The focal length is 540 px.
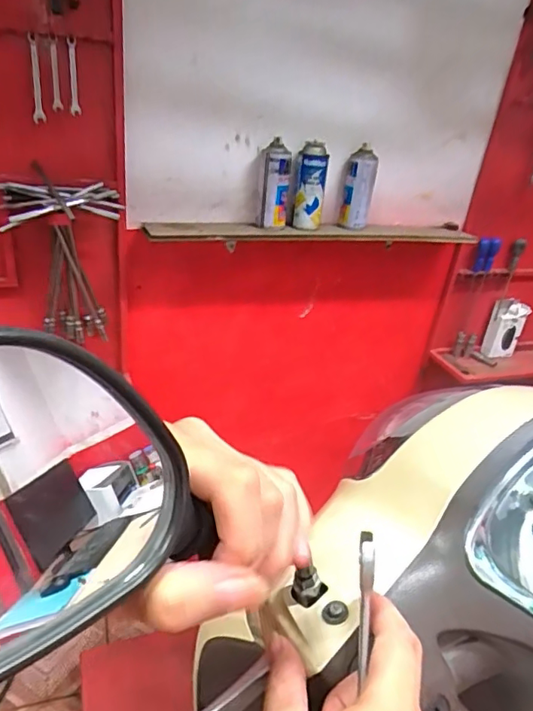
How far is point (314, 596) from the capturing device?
0.984ft

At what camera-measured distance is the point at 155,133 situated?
1097 millimetres

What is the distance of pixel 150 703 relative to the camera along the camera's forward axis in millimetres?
1263

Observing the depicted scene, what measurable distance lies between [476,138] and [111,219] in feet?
2.913

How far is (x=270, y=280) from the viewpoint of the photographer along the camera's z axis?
124.6 cm

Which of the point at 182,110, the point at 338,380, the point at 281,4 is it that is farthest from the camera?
the point at 338,380

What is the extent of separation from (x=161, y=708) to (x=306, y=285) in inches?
41.22

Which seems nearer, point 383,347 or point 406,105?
point 406,105

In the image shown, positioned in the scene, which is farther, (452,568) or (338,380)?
(338,380)

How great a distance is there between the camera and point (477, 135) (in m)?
1.293

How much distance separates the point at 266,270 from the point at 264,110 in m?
0.337

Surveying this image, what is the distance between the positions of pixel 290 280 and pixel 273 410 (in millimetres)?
422

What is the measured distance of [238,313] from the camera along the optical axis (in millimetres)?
1310

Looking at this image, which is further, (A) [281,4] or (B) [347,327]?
(B) [347,327]

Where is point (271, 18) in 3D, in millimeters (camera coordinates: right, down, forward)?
(8, -568, 909)

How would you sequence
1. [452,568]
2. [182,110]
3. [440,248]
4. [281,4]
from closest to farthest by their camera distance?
1. [452,568]
2. [281,4]
3. [182,110]
4. [440,248]

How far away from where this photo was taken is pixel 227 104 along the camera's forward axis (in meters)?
0.991

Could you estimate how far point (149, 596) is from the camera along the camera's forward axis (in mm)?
177

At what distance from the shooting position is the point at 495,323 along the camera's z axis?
1547 millimetres

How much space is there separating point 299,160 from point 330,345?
536 mm

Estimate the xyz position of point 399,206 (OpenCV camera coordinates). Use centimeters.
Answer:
(33.6, -37.6, 136.3)

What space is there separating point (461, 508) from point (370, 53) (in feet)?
3.422

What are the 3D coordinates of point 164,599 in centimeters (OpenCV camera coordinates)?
(-3.3, 8.0, 17.7)
